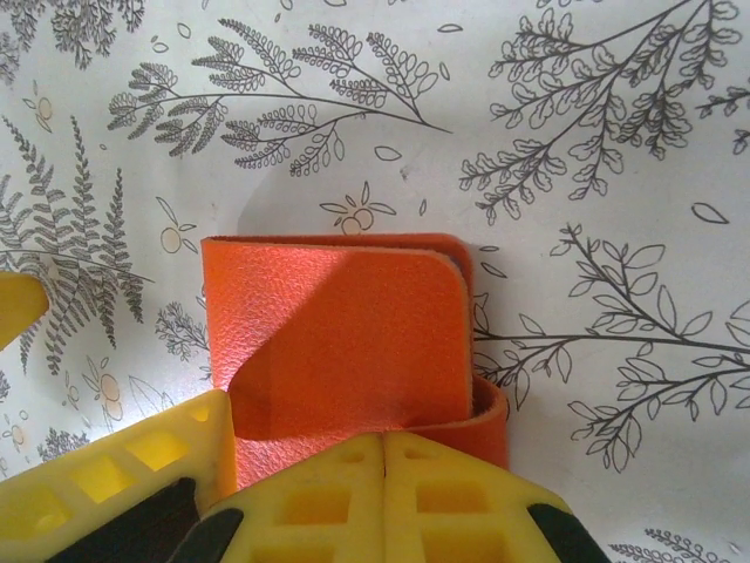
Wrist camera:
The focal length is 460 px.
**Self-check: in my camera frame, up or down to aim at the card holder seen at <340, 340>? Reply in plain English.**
Needs to go up.

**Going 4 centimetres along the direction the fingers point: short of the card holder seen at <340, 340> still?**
no

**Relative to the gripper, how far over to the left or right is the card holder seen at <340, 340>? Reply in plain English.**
Approximately 0.9 centimetres to the left.

